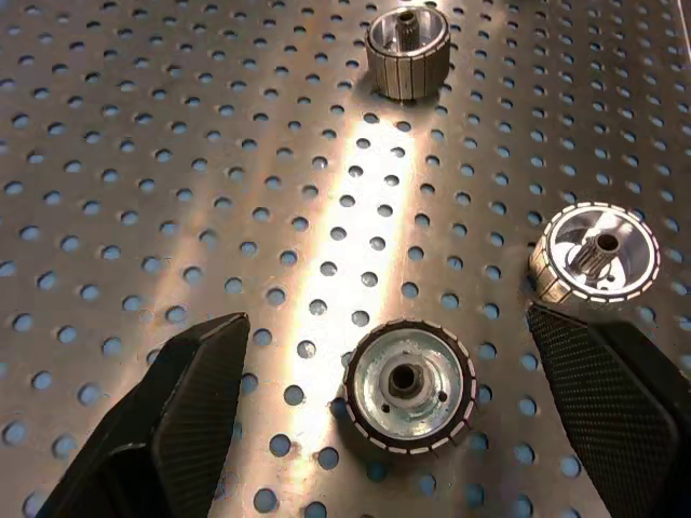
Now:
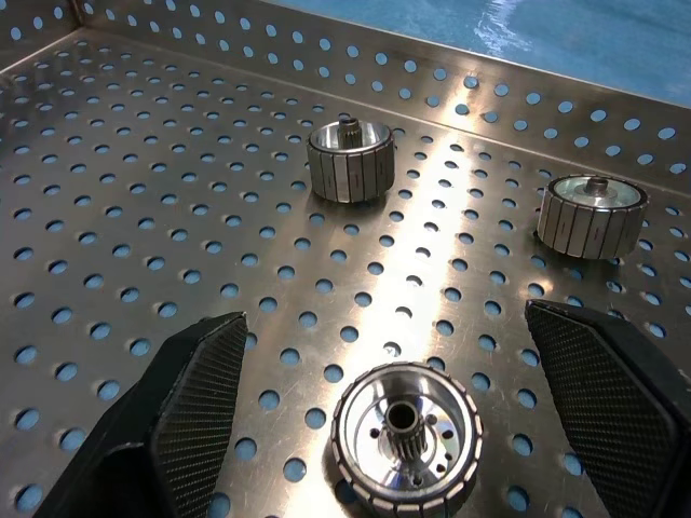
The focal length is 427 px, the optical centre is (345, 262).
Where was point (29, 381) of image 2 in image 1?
[154, 74]
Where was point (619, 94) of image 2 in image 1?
out of view
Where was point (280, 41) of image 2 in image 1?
out of view
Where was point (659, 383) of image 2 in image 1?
on the gripper
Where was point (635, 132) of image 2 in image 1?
out of view
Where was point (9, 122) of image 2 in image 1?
out of view
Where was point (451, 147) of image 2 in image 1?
out of view
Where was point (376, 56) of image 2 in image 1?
out of view
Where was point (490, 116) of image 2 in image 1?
out of view
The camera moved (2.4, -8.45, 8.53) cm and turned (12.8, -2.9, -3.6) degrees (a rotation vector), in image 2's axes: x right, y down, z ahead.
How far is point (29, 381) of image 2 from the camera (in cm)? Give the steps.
Match in image 1: (154, 74)
Lens distortion: small
With the camera's turn undone = (154, 74) rotated by (-12.8, 2.9, 3.6) degrees = (200, 172)
Parallax in y = 172 − 381 = -209 px
Pixels from centre = 172 − 262 = -90 px
Depth = (focal length × move down − pixels from centre × move ahead) ÷ parallax = (427 × (-8.45) − (-90) × 8.53) ÷ (-209) = (-3608.15 − (-767.7)) ÷ (-209) = -2840.45 ÷ (-209) = 13.6 cm
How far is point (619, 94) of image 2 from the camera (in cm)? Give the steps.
Match in image 1: out of view, so can't triangulate
Depth ≈ 18.7 cm
